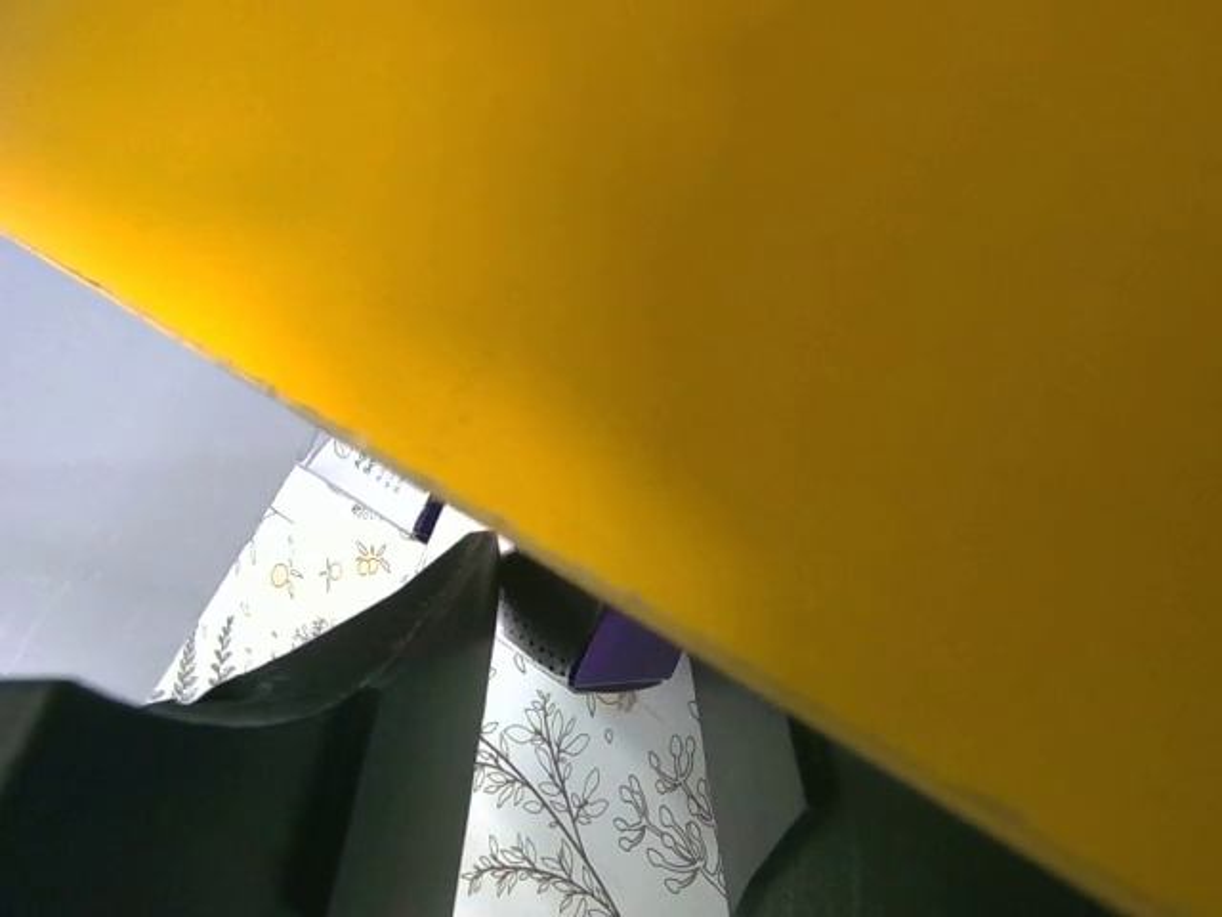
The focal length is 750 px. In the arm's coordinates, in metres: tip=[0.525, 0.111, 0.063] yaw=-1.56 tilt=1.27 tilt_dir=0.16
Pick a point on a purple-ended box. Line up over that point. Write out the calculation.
Purple-ended box: pixel (615, 646)
Spot straight below the gripper: (589, 556)
Error right in the image ≈ 0.009 m
Error up in the image ≈ -0.018 m
Image right, in the arm's axes = (cos(yaw), sin(yaw)) = (cos(-1.56), sin(-1.56)) = (0.011, -1.000)
Image up, in the arm's axes = (-sin(yaw), cos(yaw)) = (1.000, 0.011)
Move = error right · image right + error up · image up = 0.009 · (0.011, -1.000) + (-0.018) · (1.000, 0.011) = (-0.018, -0.009) m
Target = tip + move = (0.525, 0.111) + (-0.018, -0.009) = (0.507, 0.102) m
Distance to move = √((-0.018)² + (-0.009)²) = 0.02012 m
Lined up to begin with (within 0.02 m)? 0.02012 ≥ 0.02, so no
